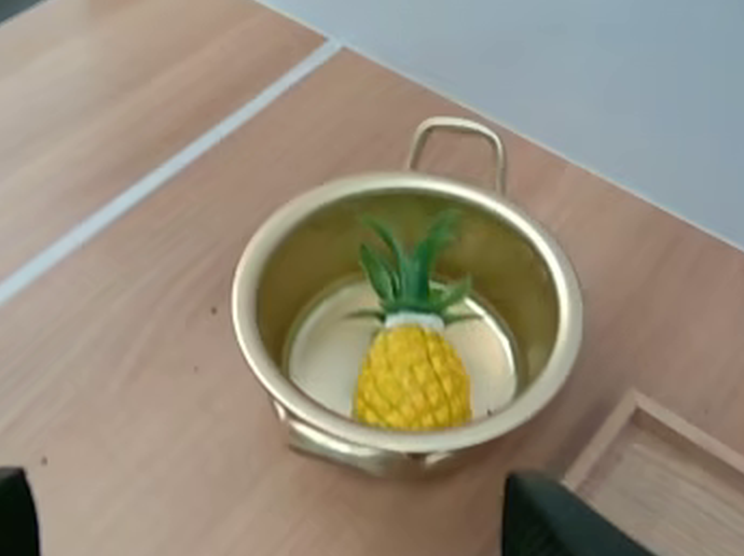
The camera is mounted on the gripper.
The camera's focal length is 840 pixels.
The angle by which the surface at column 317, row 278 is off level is 75 degrees.
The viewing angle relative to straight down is 38 degrees.
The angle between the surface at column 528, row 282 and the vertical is 10 degrees.
